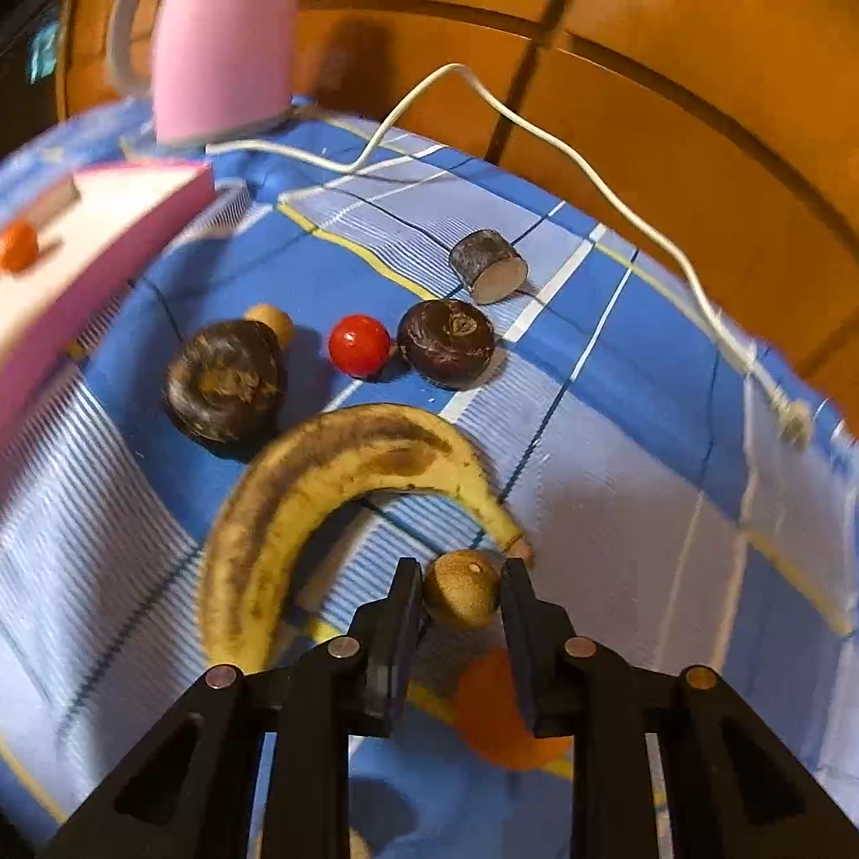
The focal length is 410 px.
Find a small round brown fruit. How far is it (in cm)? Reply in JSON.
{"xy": [462, 589], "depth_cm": 10.9}
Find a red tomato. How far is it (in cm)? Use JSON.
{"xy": [358, 344], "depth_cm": 15.4}
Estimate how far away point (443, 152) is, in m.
0.30
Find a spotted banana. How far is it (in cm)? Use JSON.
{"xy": [330, 489], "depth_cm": 12.0}
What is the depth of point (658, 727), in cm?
6.1
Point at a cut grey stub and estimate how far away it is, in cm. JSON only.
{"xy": [487, 265], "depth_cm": 18.6}
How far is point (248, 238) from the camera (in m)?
0.18
